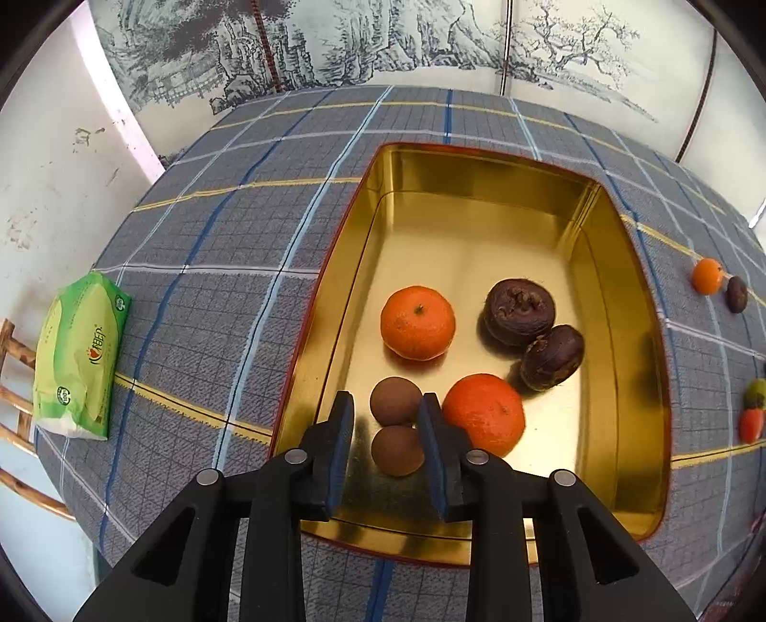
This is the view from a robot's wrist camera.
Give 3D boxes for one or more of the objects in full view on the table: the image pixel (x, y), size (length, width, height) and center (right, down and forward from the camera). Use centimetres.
1. small dark brown fruit: [553, 357], [3.2, 2.3, 3.6], [8.4, 2.7, 13.3] cm
2. small orange fruit: [418, 323], [3.5, 3.2, 3.1], [1.8, 1.1, 15.1] cm

